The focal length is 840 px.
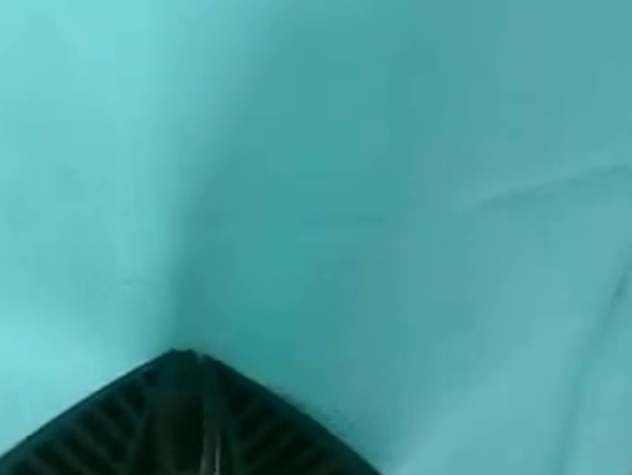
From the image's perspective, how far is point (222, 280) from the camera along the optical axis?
131 millimetres

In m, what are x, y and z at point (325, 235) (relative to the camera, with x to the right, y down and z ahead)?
(0.001, 0.000, 0.128)

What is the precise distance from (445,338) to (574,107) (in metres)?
0.040

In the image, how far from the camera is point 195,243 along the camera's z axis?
5.06 inches

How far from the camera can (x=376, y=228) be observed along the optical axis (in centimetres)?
12.8

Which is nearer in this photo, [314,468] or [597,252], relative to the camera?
[314,468]

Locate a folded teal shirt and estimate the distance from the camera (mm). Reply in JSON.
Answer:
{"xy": [197, 53], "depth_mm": 115}

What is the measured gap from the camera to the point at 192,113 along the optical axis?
0.390 feet

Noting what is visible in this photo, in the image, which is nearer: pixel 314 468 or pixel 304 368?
pixel 314 468

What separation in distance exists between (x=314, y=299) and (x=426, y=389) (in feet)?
0.081

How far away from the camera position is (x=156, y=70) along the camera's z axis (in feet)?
0.380

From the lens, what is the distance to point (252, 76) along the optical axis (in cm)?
11.7

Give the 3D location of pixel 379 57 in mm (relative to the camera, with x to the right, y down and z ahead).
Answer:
(9, -24, 116)

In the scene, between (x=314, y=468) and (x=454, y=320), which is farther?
(x=454, y=320)

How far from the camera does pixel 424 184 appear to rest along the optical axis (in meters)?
0.125

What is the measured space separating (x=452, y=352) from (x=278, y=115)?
0.048 metres

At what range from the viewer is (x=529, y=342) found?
137 millimetres

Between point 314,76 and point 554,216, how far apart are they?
4.2cm
